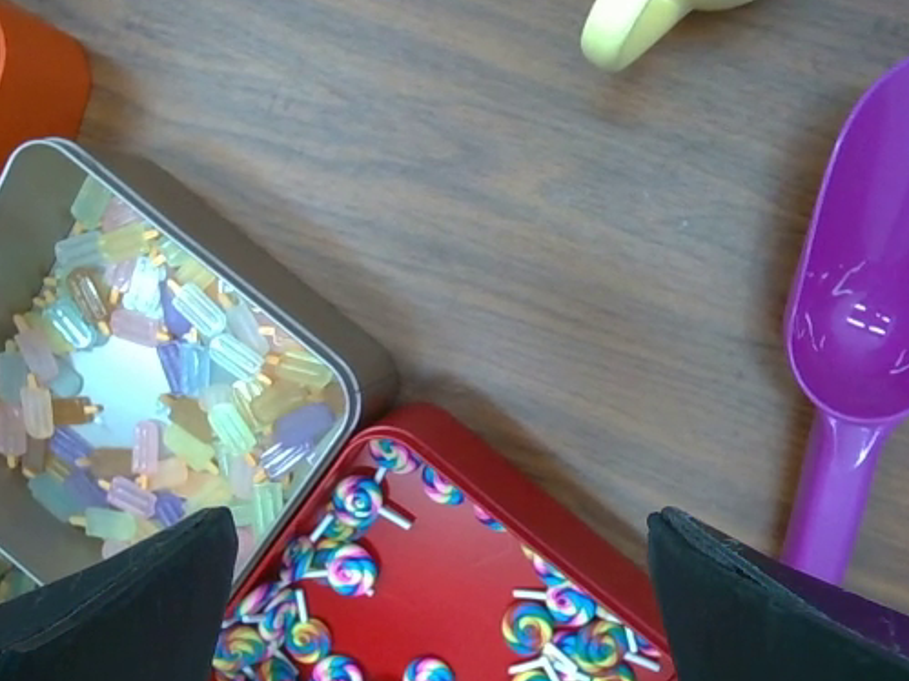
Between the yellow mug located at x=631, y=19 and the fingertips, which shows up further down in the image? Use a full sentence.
In the image, the fingertips appear further down.
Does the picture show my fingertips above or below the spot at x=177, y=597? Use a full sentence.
The fingertips appear above the spot at x=177, y=597 in the picture.
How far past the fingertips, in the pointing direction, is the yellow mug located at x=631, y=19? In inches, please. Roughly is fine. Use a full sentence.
In the pointing direction, the distance still to close between the jaws and the yellow mug located at x=631, y=19 is 6 in.
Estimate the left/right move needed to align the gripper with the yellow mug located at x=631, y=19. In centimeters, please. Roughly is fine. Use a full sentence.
Laterally, the yellow mug located at x=631, y=19 lies away from the gripper tips by 5 cm right.
